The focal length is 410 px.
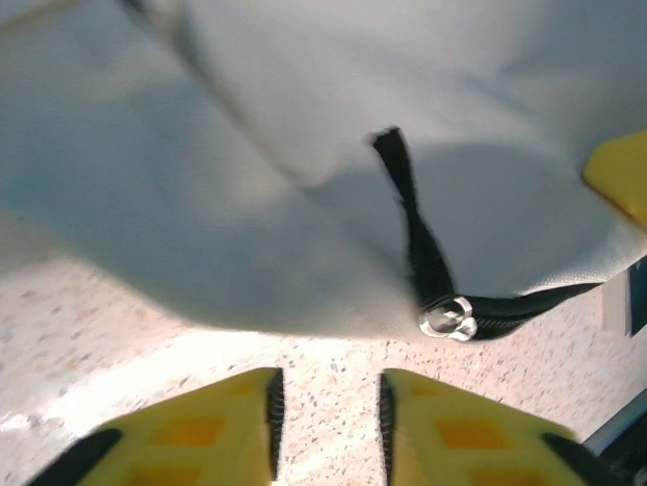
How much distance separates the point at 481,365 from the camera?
237 millimetres

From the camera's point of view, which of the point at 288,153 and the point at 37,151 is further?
the point at 288,153

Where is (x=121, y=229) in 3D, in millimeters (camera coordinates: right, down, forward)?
(-63, -4, 126)

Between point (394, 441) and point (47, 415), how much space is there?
0.11m

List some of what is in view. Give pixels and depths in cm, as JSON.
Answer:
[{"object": "backpack", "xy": [305, 147], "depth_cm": 14.8}]

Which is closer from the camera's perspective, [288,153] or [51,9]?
[51,9]

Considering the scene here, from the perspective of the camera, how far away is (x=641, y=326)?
30.0 centimetres

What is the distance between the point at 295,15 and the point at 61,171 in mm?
86

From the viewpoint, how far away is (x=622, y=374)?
0.34 metres

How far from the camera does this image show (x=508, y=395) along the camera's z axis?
0.26 metres

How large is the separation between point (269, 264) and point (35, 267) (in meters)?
0.07

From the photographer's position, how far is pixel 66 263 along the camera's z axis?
121mm

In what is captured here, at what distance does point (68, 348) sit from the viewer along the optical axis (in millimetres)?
126

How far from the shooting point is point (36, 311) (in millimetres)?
119

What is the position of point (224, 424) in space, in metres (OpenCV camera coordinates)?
(-0.016, 0.030, 0.067)

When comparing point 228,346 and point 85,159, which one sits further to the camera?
point 228,346

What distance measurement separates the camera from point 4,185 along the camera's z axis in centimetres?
10.9

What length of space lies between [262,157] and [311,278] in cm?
5.0
